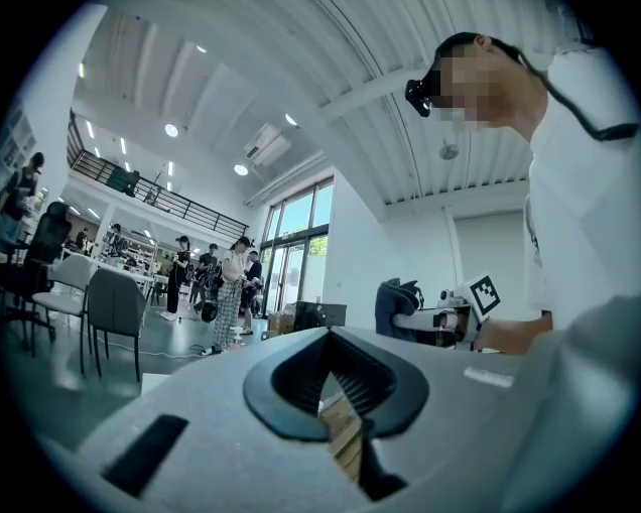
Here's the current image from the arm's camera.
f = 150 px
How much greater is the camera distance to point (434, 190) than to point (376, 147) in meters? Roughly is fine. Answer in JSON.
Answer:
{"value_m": 0.5}
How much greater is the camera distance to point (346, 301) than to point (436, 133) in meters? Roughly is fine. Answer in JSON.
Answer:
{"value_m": 1.6}
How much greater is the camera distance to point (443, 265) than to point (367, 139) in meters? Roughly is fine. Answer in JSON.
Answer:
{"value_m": 0.4}
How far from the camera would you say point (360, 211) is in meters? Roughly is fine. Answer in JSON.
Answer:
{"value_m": 3.1}
